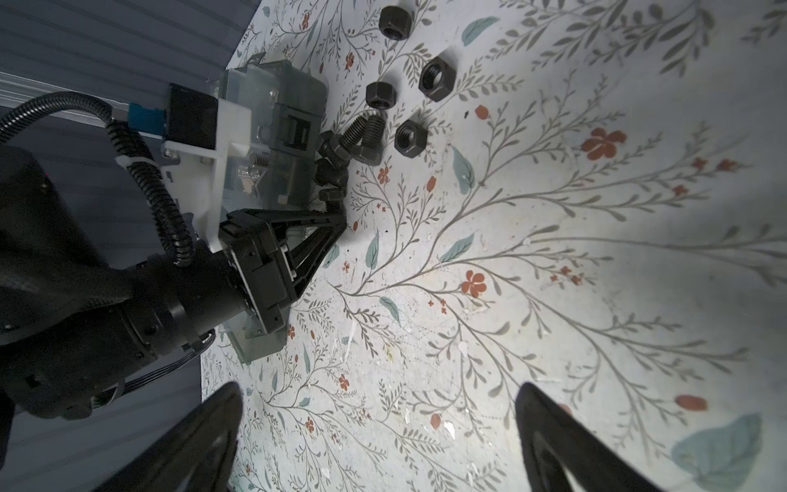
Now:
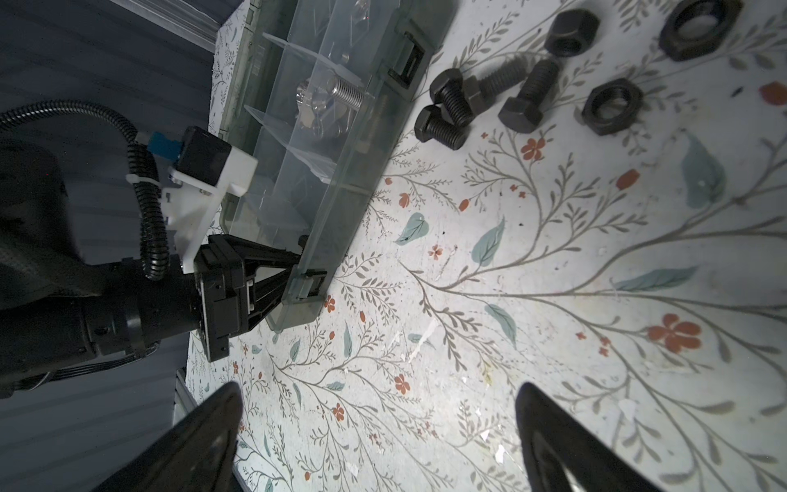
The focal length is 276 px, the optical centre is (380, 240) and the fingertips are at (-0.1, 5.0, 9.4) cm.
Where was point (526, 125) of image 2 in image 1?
[376, 160]
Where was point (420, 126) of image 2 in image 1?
[313, 176]
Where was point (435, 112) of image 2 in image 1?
[323, 163]
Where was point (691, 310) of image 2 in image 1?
[477, 265]
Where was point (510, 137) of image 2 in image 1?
[370, 170]
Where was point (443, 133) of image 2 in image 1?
[330, 175]
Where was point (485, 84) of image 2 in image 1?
[345, 138]
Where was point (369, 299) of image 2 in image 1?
[314, 319]
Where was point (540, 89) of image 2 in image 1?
[371, 135]
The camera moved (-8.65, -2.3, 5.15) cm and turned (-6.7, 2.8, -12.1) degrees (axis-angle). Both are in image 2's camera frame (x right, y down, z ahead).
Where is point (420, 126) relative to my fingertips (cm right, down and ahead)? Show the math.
Match in image 1: (313, 176)
Lens distortion: small
With the camera's turn undone = (313, 176) rotated by (6.7, -2.8, 12.1) degrees = (315, 125)
Disparity in x = 315 - 420 = -105 px
Pixels from centre = 315 - 380 = -65 px
Depth = (focal length * move right - pixels from centre * move ahead) / disparity = (276 * (-8.65) - (-65) * 5.15) / (-105) = (-2387.4 - (-334.75)) / (-105) = -2052.65 / (-105) = 19.5 cm
Right of the camera ≈ 2.9 cm
Down from the camera ≈ -7.6 cm
Offset = (right, down, depth) - fingertips = (2.9, -7.6, 19.5) - (-0.1, 5.0, 9.4) = (3.0, -12.6, 10.1) cm
If I closed now, would that point be between the fingertips? no
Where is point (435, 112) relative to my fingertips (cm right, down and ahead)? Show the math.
Match in image 1: (323, 163)
Lens distortion: small
With the camera's turn undone = (323, 163) rotated by (6.7, -2.8, 12.1) degrees = (328, 114)
Disparity in x = 328 - 435 = -107 px
Pixels from centre = 328 - 380 = -52 px
Depth = (focal length * move right - pixels from centre * move ahead) / disparity = (276 * (-8.65) - (-52) * 5.15) / (-107) = (-2387.4 - (-267.8)) / (-107) = -2119.6 / (-107) = 19.8 cm
Right of the camera ≈ 4.0 cm
Down from the camera ≈ -8.6 cm
Offset = (right, down, depth) - fingertips = (4.0, -8.6, 19.8) - (-0.1, 5.0, 9.4) = (4.1, -13.6, 10.4) cm
If I closed now, would that point be between the fingertips? no
